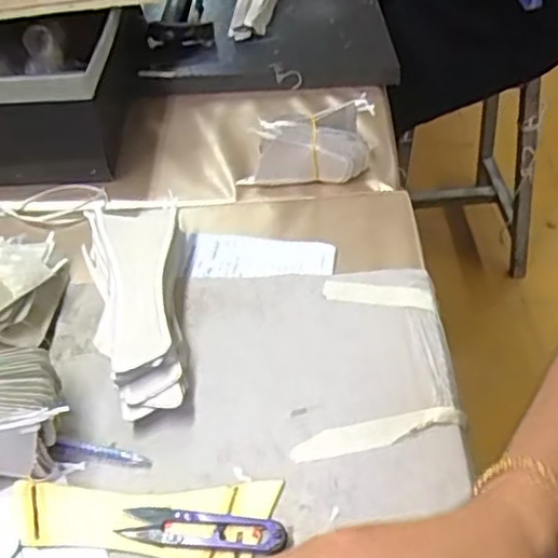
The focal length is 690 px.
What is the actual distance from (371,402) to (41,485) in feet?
0.72

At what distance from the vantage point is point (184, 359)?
501 mm

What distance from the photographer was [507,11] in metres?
1.06

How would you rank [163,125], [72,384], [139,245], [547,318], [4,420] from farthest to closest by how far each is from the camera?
[547,318]
[163,125]
[139,245]
[72,384]
[4,420]

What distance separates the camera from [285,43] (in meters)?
0.81

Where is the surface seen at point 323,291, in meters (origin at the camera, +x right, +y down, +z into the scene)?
(0.035, 0.010, 0.548)

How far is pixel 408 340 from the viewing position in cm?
51.0

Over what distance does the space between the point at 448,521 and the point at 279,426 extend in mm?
219

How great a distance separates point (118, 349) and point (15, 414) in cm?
7.8

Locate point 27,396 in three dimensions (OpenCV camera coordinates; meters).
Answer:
(-0.154, 0.072, 0.436)

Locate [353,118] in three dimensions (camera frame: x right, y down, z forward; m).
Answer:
(0.071, -0.154, 0.658)

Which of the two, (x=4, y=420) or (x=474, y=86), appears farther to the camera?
(x=474, y=86)

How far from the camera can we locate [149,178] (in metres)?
0.68

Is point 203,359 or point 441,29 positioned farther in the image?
point 441,29

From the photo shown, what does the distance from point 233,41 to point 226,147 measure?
0.17 m

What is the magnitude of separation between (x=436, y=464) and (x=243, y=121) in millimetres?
436

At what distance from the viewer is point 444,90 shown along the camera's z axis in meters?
1.09

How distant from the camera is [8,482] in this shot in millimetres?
451

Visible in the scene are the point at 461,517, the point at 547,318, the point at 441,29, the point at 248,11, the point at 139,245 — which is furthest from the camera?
the point at 547,318

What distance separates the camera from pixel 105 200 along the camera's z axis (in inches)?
25.73

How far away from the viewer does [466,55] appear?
1.06m

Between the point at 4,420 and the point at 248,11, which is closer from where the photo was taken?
the point at 4,420

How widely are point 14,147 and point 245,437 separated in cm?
36.3
